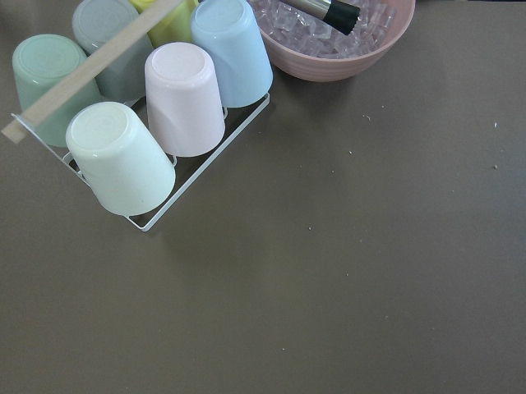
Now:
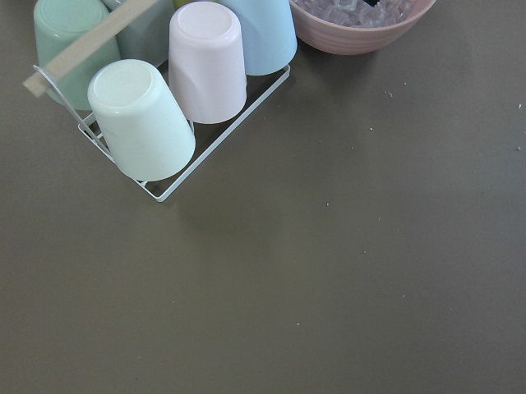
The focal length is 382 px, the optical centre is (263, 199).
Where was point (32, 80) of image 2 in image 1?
[10, 127]
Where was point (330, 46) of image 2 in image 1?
[307, 75]
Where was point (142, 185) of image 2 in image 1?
[126, 217]
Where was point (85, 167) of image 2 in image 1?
[70, 200]
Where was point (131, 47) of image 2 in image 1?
[110, 85]
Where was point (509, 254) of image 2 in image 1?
[489, 271]
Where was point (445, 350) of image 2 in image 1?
[428, 371]
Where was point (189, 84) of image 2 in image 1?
[166, 121]
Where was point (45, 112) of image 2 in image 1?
[31, 146]
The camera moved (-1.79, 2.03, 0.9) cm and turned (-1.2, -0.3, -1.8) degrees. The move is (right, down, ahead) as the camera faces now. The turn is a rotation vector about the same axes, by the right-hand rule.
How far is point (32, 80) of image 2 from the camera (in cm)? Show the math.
Match in image 1: (10, 127)
Lens distortion: small
With the camera's turn undone = (10, 127) rotated by (1.2, 0.3, 1.8) degrees = (14, 111)
Parallax in y = 111 − 80 = 31 px
Pixels from centre = 111 − 199 = -88 px
Depth = (focal length × move down − pixels from centre × move ahead) / parallax = (382 × 2.03 − (-88) × 0.9) / 31 = (775.46 − (-79.2)) / 31 = 854.66 / 31 = 27.6 cm
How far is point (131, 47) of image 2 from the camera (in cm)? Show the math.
Match in image 1: (110, 85)
Lens distortion: small
With the camera's turn undone = (110, 85) rotated by (1.2, 0.3, 1.8) degrees = (115, 72)
Parallax in y = 72 − 47 = 25 px
Pixels from centre = 72 − 199 = -127 px
Depth = (focal length × move down − pixels from centre × move ahead) / parallax = (382 × 2.03 − (-127) × 0.9) / 25 = (775.46 − (-114.3)) / 25 = 889.76 / 25 = 35.6 cm
